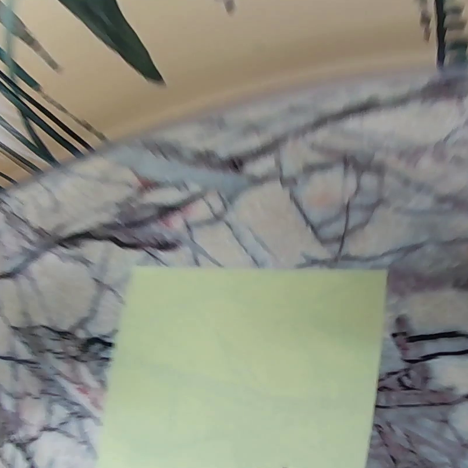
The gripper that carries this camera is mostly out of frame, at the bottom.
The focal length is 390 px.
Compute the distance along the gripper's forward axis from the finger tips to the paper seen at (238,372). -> Approximately 121 mm.
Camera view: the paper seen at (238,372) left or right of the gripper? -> Pretty sure it's left.
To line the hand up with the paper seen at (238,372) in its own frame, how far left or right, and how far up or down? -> You'd move 29 mm to the left and 85 mm down.
